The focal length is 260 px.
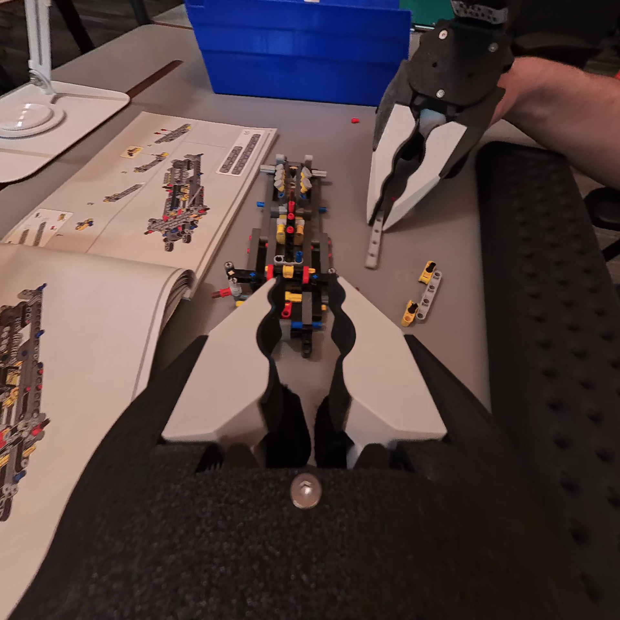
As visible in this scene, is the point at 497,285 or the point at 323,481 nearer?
the point at 323,481

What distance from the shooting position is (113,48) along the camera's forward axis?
48.0 centimetres

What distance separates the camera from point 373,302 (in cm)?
22.3

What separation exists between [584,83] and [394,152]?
0.694 feet

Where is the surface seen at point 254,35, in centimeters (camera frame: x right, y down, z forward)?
(-7.2, -35.7, 33.9)

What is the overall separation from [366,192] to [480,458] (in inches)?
11.44

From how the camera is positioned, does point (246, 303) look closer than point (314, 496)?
No

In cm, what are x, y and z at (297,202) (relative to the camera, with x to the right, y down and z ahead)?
(-1.2, -10.1, 24.4)

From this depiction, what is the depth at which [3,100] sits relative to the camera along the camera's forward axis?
364 millimetres

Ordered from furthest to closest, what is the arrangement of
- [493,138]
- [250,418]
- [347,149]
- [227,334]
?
[493,138]
[347,149]
[227,334]
[250,418]

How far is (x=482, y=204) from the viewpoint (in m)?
0.281

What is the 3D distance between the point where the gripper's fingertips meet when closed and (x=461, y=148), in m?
0.190

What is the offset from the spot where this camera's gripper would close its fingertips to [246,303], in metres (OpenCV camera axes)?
(-0.027, 0.012, -0.041)

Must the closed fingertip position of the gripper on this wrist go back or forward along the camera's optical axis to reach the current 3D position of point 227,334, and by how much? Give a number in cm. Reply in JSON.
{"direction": "back", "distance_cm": 5.7}

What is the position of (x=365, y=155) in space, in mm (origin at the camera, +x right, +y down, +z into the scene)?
(71, -197, 332)

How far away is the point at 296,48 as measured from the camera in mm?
347

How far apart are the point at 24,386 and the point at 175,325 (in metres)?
0.097

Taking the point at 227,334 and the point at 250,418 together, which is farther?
the point at 227,334

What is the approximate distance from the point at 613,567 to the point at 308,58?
54.0 cm

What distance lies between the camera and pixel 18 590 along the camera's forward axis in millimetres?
129

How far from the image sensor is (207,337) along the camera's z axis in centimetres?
9.4

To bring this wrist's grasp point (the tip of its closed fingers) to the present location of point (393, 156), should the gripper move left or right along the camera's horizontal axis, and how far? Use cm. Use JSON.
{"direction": "right", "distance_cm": 7.7}

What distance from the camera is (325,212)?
27.6cm

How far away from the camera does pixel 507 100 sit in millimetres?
248

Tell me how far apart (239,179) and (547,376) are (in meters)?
0.329

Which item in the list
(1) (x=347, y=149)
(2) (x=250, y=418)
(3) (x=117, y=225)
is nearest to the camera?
(2) (x=250, y=418)

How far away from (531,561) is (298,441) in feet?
0.452
